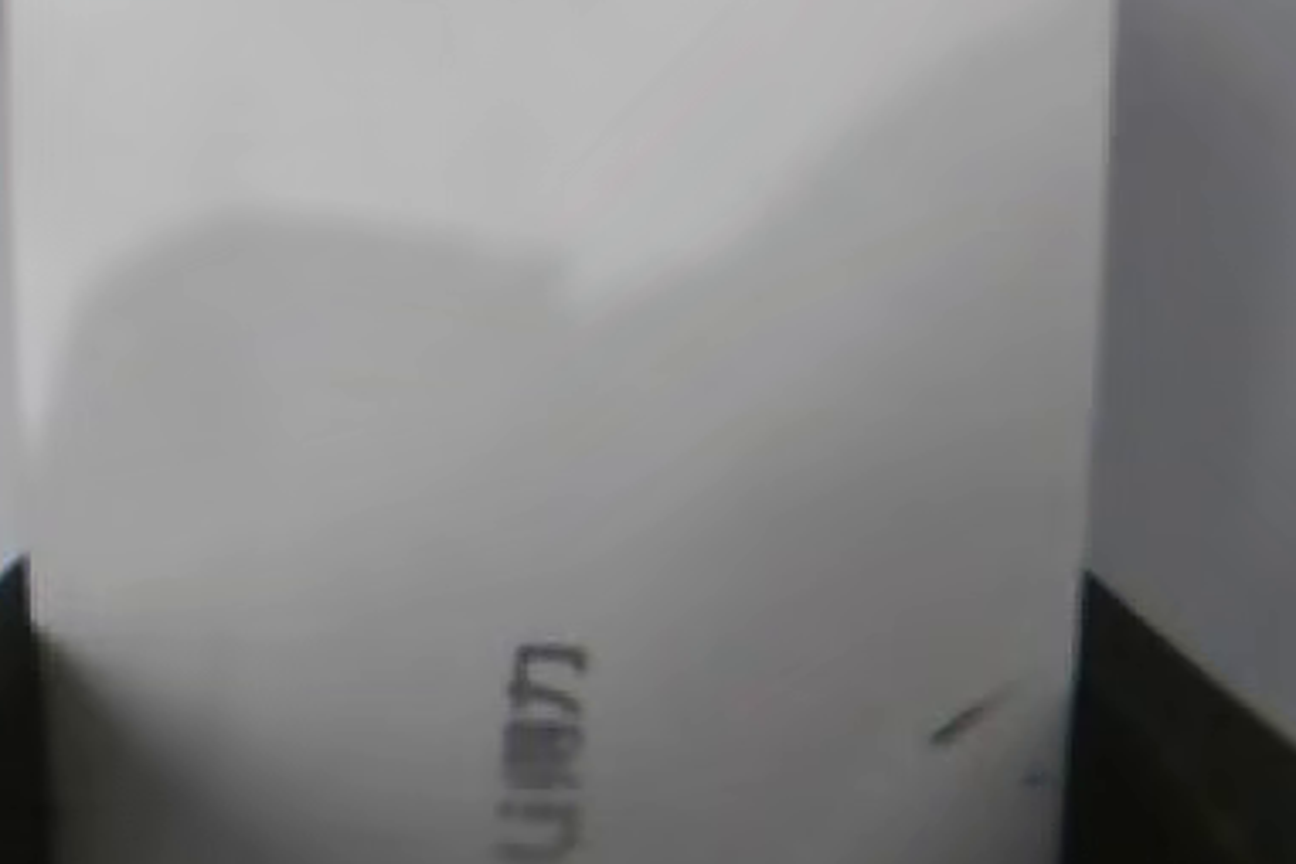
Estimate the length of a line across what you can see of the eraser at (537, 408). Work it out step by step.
Physical size ~ 6.1 cm
Edge pixels: (22, 408), (1093, 408)
Size in the image = 1093 - 22 = 1071 px
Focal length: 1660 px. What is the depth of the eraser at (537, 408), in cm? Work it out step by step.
Distance from the camera = focal length * physical size / size in the image = 1660 * 6.1 / 1071 = 9.5 cm
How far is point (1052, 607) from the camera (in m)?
0.096
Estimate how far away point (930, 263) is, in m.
0.092
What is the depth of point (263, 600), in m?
0.095
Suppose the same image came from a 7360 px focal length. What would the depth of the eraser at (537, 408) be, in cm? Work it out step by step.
Distance from the camera = focal length * physical size / size in the image = 7360 * 6.1 / 1071 = 41.9 cm
